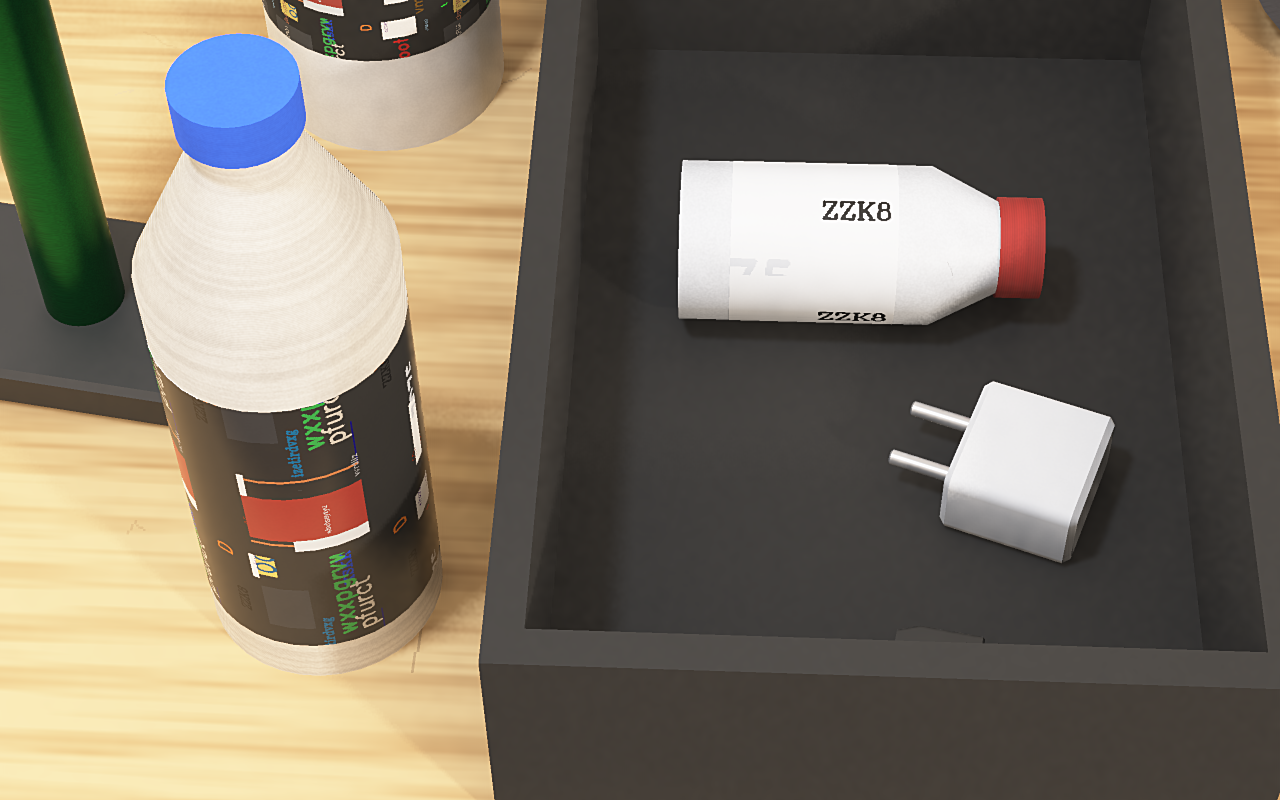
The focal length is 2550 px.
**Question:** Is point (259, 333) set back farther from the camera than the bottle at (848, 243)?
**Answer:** No.

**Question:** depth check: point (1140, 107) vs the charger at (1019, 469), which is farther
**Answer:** Point (1140, 107).

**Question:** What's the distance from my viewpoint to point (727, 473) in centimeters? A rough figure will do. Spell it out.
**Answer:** Seventy-four centimetres.

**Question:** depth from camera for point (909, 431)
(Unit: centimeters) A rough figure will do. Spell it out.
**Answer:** Seventy-five centimetres.

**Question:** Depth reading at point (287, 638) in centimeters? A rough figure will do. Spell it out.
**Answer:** Sixty-nine centimetres.

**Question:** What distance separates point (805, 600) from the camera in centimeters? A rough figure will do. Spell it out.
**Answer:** Seventy-one centimetres.

